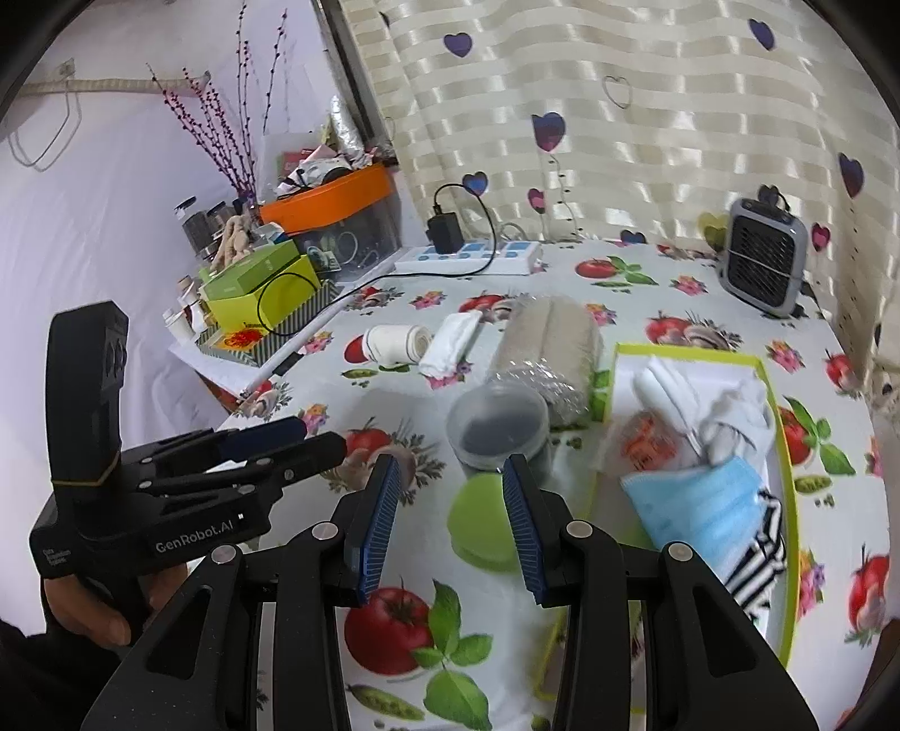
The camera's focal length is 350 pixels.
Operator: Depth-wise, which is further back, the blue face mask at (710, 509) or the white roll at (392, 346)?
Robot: the white roll
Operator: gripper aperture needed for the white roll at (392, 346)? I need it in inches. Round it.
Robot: around 2 inches
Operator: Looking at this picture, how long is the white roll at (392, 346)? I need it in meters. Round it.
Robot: around 0.08 meters
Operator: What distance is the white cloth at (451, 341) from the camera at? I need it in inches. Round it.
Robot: around 15 inches
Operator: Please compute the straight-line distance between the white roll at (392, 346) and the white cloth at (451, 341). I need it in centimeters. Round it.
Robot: around 6 centimeters
